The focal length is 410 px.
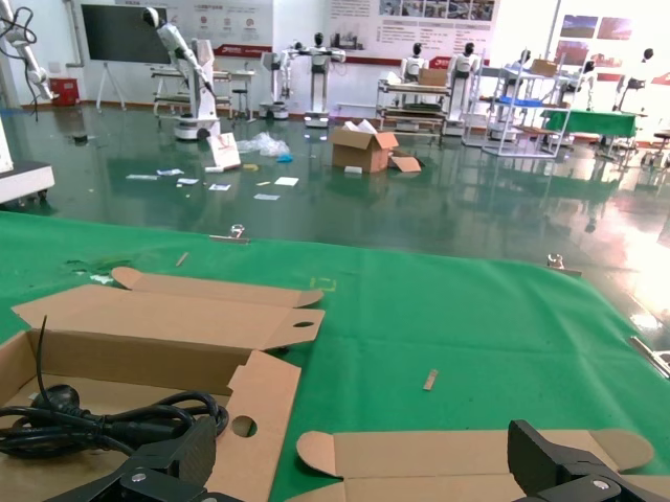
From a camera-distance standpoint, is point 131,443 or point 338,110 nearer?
point 131,443

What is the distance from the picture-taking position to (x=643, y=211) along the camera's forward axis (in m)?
3.54

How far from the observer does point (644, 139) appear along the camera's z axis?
16.568 feet

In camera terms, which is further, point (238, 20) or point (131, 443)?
point (238, 20)

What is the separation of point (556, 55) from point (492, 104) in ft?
2.94

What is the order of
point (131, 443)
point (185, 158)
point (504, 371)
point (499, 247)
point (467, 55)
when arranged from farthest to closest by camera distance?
1. point (467, 55)
2. point (185, 158)
3. point (499, 247)
4. point (504, 371)
5. point (131, 443)

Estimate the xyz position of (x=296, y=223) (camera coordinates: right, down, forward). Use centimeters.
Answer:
(-26.8, -20.2, 272.8)

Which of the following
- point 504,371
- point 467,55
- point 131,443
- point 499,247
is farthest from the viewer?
point 467,55

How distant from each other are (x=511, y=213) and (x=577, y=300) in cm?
283.5

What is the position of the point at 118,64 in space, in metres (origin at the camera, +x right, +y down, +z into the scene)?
(-2.881, -2.501, 5.353)

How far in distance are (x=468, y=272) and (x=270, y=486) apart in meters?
0.51

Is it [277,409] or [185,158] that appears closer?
[277,409]

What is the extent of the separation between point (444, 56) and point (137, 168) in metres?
4.08

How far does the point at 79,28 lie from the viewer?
202.90 inches

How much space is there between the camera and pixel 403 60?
547.3 centimetres

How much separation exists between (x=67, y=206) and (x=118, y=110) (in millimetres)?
3624

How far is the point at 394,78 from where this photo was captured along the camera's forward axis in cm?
553.2

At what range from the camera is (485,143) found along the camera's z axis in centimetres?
520.8

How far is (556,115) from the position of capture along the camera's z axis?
495.9cm

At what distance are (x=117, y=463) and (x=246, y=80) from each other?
629.6 cm

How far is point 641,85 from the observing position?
479.0 cm

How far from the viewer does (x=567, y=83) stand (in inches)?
194.46

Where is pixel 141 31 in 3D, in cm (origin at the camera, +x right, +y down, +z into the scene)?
(-245.1, -278.6, 508.9)
